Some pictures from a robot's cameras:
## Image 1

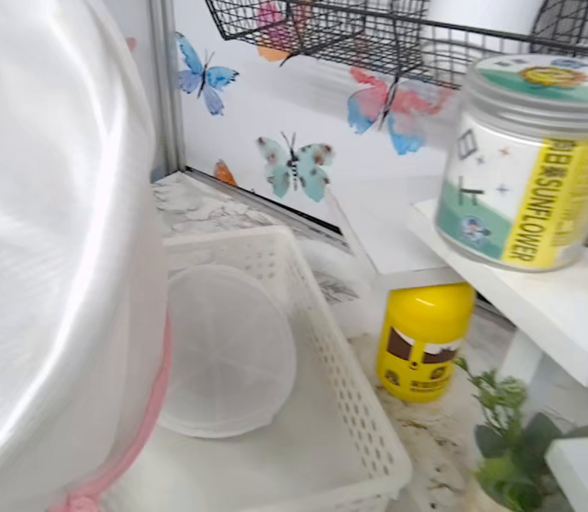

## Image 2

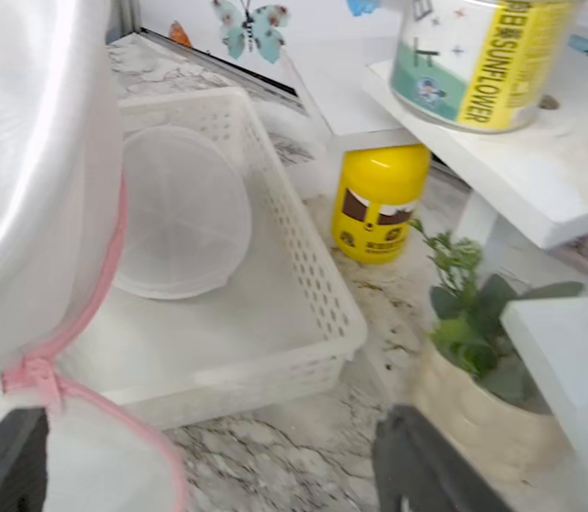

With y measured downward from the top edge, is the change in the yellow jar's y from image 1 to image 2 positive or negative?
negative

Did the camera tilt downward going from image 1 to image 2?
yes

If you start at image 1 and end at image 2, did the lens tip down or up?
down

